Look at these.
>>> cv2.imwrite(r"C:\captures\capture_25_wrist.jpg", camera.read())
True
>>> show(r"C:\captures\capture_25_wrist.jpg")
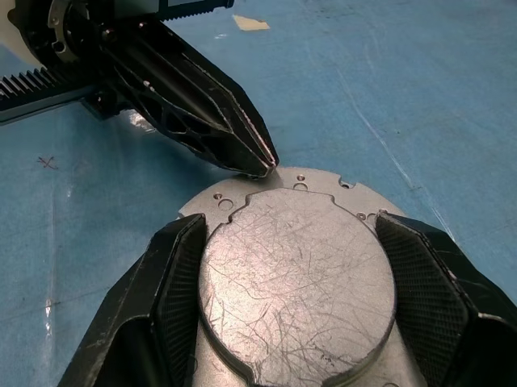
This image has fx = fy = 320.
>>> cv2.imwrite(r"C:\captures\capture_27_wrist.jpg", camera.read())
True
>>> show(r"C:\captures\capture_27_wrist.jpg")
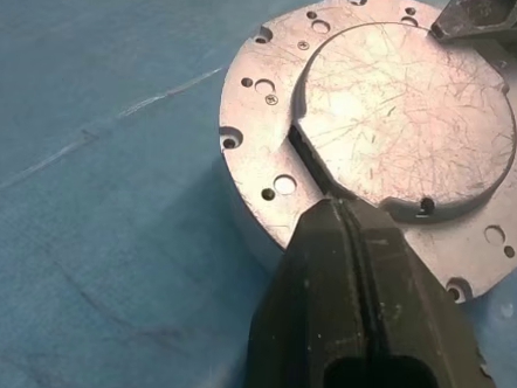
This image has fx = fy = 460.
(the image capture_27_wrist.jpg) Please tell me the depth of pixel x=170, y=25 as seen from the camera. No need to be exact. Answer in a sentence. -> That's 0.24 m.
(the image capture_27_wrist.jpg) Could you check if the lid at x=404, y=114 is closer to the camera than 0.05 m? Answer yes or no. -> no
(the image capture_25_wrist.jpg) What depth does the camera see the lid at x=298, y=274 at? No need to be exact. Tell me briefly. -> Depth: 0.08 m.
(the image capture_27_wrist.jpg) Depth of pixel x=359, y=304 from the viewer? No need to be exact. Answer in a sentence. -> The depth is 0.07 m.
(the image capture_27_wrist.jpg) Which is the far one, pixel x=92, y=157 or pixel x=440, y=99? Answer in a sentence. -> I'd go with pixel x=92, y=157.
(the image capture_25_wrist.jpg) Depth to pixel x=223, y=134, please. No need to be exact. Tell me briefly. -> Roughly 0.11 m from the viewpoint.
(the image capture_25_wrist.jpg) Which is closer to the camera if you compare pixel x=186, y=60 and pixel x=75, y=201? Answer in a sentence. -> It's pixel x=186, y=60.
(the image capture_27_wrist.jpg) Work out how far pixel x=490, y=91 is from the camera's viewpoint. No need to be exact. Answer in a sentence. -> It's about 0.12 m away.
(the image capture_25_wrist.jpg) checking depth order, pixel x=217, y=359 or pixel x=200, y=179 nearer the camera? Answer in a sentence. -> Pretty sure it's pixel x=217, y=359.
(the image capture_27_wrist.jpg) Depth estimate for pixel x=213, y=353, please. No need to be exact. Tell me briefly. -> Roughly 0.12 m from the viewpoint.
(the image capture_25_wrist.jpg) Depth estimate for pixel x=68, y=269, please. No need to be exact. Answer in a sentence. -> Its depth is about 0.13 m.
